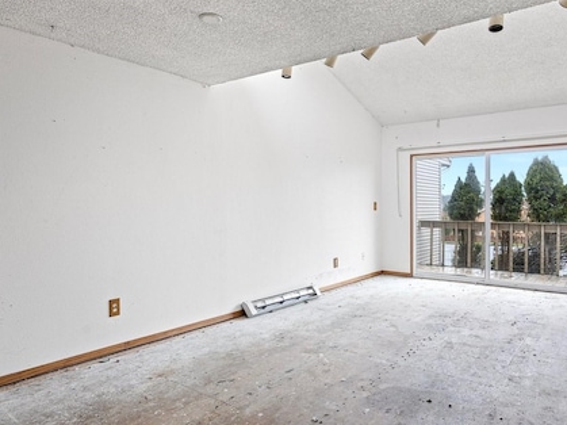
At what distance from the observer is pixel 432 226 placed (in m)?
6.09

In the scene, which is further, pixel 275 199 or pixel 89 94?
pixel 275 199

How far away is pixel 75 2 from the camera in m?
2.37

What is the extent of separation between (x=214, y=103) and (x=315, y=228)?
6.55 feet

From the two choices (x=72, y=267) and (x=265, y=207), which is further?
(x=265, y=207)

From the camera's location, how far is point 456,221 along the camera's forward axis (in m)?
5.84

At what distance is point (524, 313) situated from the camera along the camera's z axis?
4046 mm

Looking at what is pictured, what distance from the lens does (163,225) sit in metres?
3.62

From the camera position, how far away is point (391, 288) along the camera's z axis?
535 cm

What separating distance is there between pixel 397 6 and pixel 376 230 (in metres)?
4.37

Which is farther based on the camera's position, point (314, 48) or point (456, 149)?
point (456, 149)

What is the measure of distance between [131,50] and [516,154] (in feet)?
15.1

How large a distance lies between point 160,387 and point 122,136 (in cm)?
186

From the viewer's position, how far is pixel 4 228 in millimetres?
2774

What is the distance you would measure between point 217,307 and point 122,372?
1.23 meters

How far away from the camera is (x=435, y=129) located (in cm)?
580

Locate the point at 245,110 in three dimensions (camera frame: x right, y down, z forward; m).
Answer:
(-0.37, -1.05, 4.33)

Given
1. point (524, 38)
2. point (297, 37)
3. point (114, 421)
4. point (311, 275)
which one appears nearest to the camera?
point (114, 421)

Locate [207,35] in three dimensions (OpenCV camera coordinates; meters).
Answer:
(-0.49, -1.15, 2.78)

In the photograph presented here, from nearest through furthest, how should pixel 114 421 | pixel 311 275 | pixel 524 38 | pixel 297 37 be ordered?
pixel 114 421 < pixel 297 37 < pixel 524 38 < pixel 311 275

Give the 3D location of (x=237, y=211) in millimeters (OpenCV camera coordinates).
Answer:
(-445, -9, 4249)

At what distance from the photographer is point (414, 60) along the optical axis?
183 inches

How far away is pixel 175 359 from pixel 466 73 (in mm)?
4148
